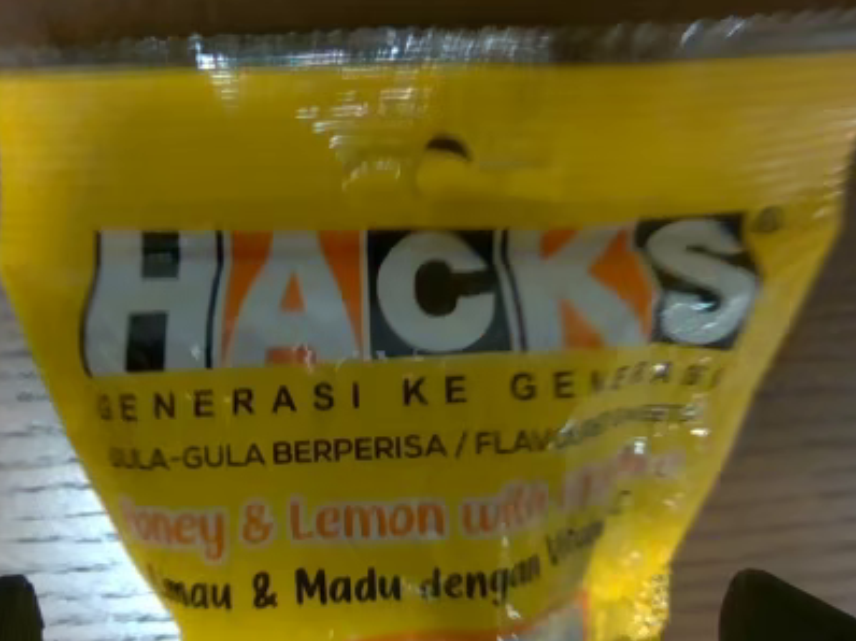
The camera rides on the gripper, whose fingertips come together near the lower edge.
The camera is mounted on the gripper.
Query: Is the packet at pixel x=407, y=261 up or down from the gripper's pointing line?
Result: Move the gripper up.
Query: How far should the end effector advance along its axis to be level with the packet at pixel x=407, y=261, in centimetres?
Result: 1.5 centimetres ahead.
